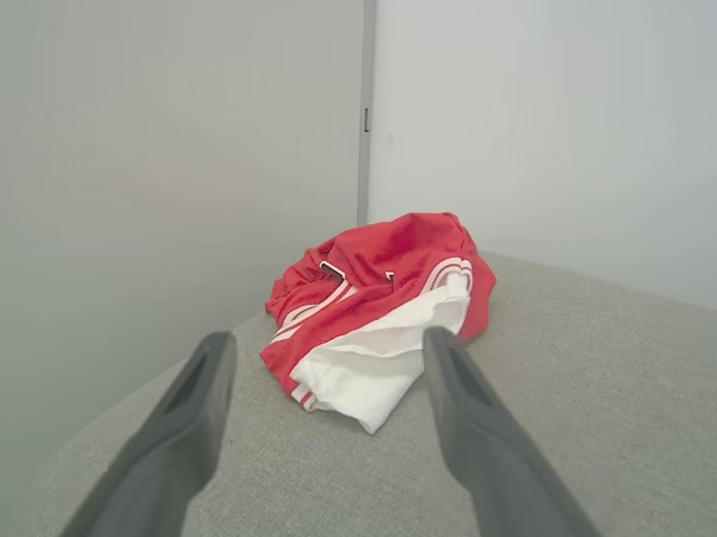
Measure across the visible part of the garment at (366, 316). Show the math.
Real span ≈ 17.4 cm
Opposite edges: (286, 392), (462, 227)
Apparent span = sqrt((462 - 286)^2 + (392 - 227)^2) = 241 px
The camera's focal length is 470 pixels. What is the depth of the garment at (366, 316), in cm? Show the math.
Distance from the camera = focal length * real span / apparent span = 470 * 17.4 / 241 = 33.9 cm
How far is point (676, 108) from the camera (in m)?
0.543
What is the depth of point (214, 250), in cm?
59.7
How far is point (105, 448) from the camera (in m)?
0.306
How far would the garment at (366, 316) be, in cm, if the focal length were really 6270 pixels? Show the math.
Distance from the camera = focal length * real span / apparent span = 6270 * 17.4 / 241 = 452.7 cm
